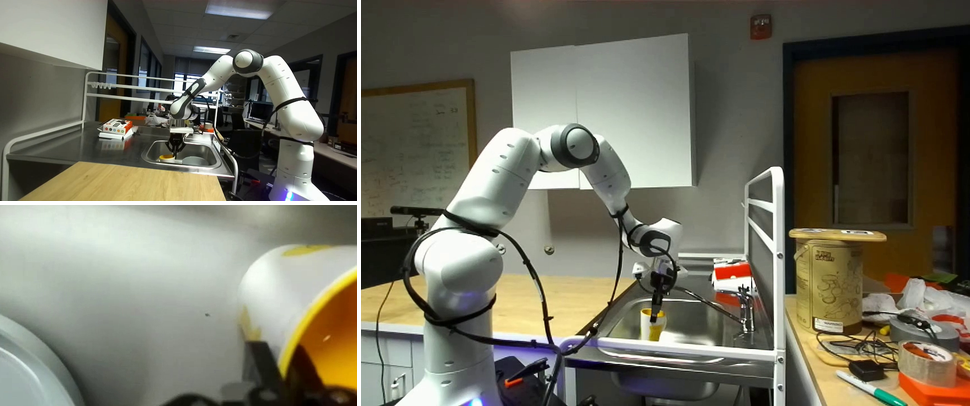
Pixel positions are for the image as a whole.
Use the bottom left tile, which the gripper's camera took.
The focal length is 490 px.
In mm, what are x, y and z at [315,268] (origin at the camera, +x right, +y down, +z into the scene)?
(49, -13, 178)

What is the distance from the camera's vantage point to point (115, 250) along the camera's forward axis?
0.943ft

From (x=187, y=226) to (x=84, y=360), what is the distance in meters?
0.100

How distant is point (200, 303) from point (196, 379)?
0.157ft

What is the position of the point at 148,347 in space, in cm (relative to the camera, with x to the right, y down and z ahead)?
(-1.8, 2.5, 29.5)

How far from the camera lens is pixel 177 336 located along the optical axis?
11.62 inches

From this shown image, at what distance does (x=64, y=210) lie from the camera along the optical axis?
28.5 centimetres

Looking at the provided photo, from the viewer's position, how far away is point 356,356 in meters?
0.222

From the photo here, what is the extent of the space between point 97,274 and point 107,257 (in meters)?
0.012

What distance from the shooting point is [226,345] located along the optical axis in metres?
0.299

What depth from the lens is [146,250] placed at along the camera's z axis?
0.945ft

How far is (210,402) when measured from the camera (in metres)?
0.123

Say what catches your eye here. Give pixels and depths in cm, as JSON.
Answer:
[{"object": "sink", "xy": [25, 255], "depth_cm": 28.7}]

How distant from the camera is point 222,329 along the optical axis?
295mm

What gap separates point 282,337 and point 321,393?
33mm
